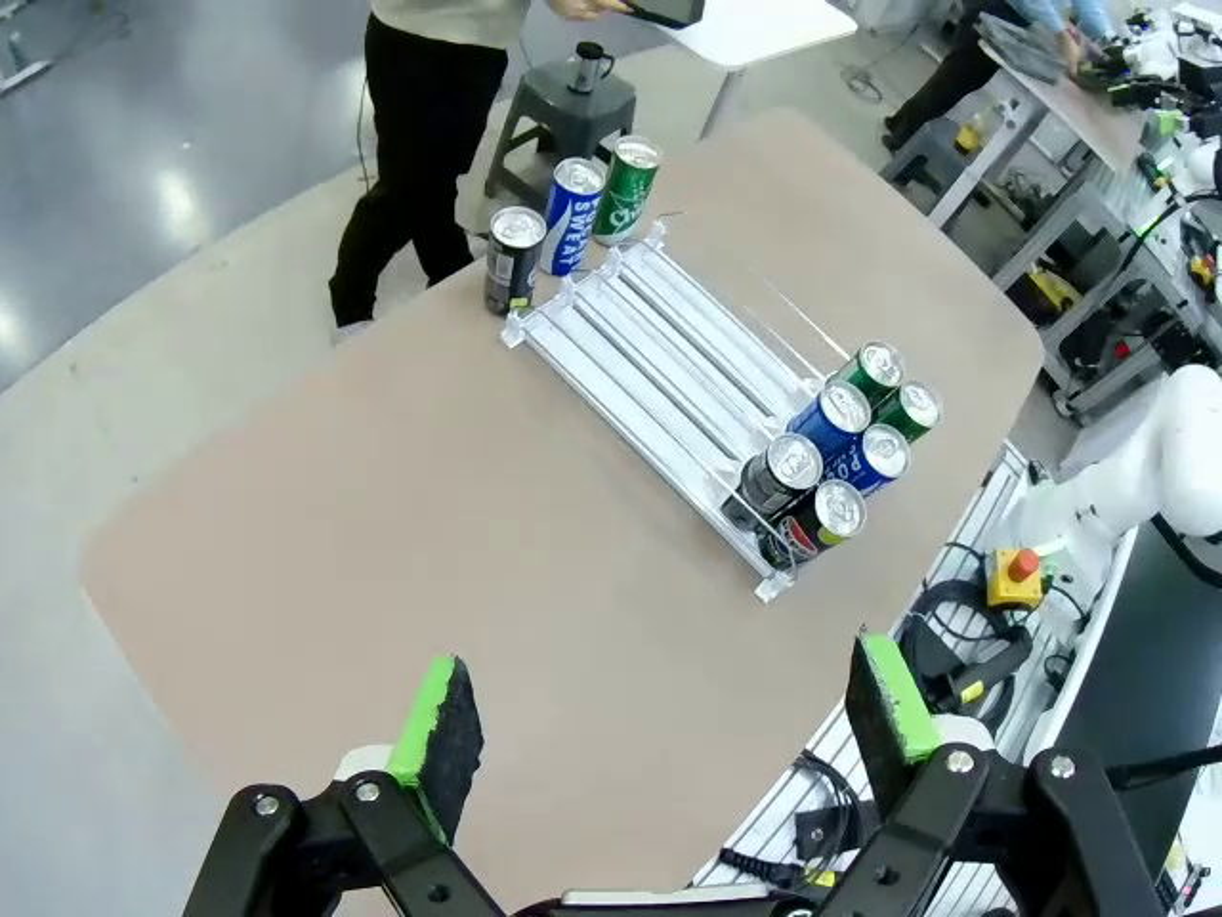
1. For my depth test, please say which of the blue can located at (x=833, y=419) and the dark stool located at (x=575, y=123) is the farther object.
dark stool
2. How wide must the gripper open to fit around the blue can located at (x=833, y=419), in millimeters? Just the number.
62
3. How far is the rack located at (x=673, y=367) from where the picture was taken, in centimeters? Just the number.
73.1
